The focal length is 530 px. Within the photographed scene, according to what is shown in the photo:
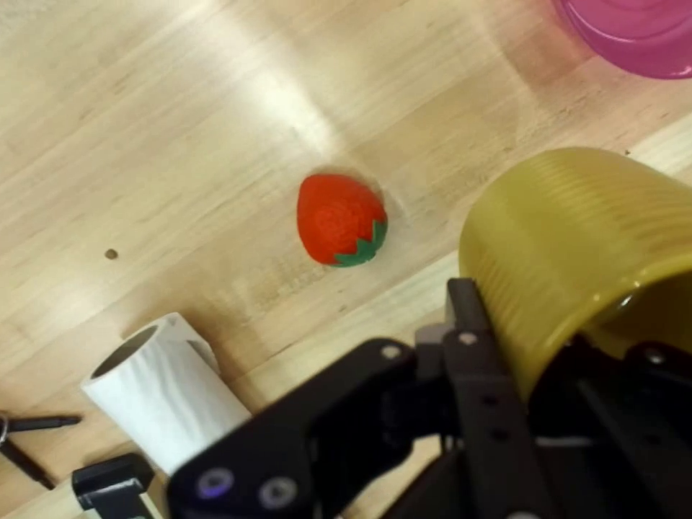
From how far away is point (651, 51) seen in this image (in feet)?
0.792

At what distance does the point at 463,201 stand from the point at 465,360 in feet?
0.613

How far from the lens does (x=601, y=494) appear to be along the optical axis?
0.080 m

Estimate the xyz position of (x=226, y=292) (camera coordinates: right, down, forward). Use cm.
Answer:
(-6.9, 1.9, 31.4)

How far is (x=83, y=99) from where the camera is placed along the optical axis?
280 mm

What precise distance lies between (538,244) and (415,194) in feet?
0.534

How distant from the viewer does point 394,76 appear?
0.883ft

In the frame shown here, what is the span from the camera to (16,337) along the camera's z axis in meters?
0.328

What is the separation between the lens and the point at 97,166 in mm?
291

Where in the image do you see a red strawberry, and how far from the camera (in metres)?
(334, 219), 0.253 metres

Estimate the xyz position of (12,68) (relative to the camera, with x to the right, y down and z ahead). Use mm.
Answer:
(-163, -94, 276)

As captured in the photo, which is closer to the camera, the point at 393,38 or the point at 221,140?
the point at 393,38

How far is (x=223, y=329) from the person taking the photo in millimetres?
323

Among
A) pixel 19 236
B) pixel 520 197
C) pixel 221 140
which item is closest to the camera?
pixel 520 197

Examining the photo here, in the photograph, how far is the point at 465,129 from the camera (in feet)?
0.908

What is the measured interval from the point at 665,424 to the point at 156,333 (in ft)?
0.833

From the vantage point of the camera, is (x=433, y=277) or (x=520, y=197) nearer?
(x=520, y=197)
